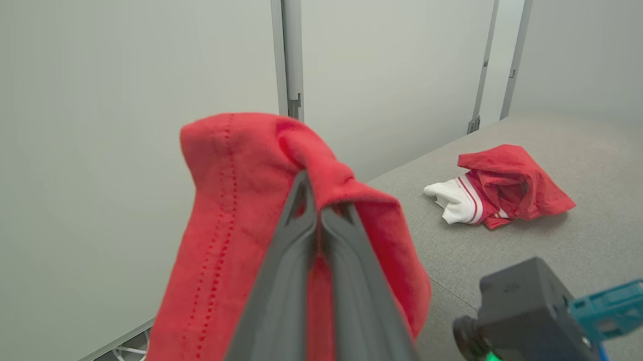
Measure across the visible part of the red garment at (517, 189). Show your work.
True size ≈ 12.3 cm
Opposite edges: (507, 144), (524, 219)
Apparent size = √((524 - 507)² + (219 - 144)²) = 77 px
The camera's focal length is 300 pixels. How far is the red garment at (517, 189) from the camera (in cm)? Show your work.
Depth = focal length × true size / apparent size = 300 × 12.3 / 77 = 47.9 cm
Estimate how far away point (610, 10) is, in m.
0.960
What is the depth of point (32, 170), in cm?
45.0
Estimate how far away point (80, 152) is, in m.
0.488
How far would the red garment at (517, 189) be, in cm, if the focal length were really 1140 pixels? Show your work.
Depth = focal length × true size / apparent size = 1140 × 12.3 / 77 = 182.1 cm
